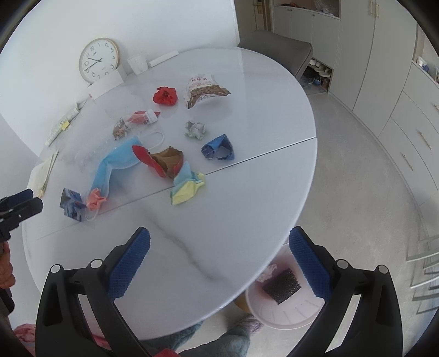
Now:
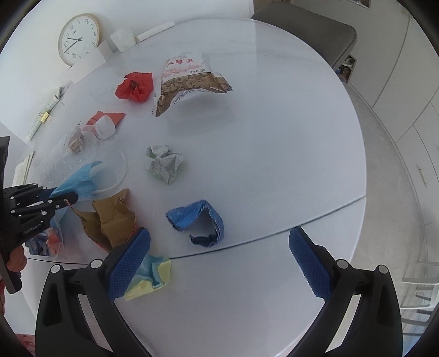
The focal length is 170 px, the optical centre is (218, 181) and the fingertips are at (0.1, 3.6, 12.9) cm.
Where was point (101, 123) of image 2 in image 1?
[149, 113]
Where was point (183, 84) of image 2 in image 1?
[204, 91]
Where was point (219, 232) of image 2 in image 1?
[232, 151]
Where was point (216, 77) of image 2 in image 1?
[221, 87]
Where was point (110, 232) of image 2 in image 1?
[167, 161]
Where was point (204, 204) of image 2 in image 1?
[224, 136]
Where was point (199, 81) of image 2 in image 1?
[212, 89]
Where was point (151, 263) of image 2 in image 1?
[193, 173]
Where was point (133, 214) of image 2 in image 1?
[181, 152]
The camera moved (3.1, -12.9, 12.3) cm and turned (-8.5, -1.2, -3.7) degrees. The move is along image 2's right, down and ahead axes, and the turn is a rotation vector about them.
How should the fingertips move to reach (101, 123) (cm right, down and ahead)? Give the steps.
In image 1: (149, 113)
Lens distortion: too large to triangulate
Estimated depth ≈ 18.5 cm
Right of the camera ≈ -16.4 cm
Down from the camera ≈ -8.0 cm
Offset = (right, down, depth) − fingertips = (-16.4, -8.0, 18.5) − (0.1, 3.6, 12.9) = (-16.5, -11.6, 5.6) cm
Between the fingers? no
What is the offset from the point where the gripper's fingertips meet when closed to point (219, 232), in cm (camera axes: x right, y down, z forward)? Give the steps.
In image 1: (232, 151)
Lens distortion: small
Corrected for the turn = (232, 151) rotated by (8.5, 1.2, 3.7) degrees = (239, 125)
Disparity in y = 125 − 232 = -107 px
Pixels from centre = 125 − 181 = -56 px
Depth = (focal length × move down − pixels from centre × move ahead) / disparity = (170 × (-12.9) − (-56) × 12.3) / (-107) = (-2193 − (-688.8)) / (-107) = -1504.2 / (-107) = 14.1 cm
Right of the camera ≈ 0.1 cm
Down from the camera ≈ 4.4 cm
Offset = (right, down, depth) − fingertips = (0.1, 4.4, 14.1) − (0.1, 3.6, 12.9) = (0.0, 0.8, 1.2) cm
Between the fingers? maybe
